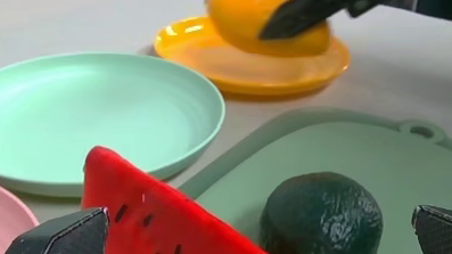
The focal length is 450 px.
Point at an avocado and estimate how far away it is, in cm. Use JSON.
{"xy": [321, 223], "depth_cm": 19.1}
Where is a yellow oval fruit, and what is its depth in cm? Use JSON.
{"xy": [243, 1], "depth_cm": 34.3}
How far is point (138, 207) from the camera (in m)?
0.153
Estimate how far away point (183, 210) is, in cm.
14.3
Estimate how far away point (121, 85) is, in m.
0.386
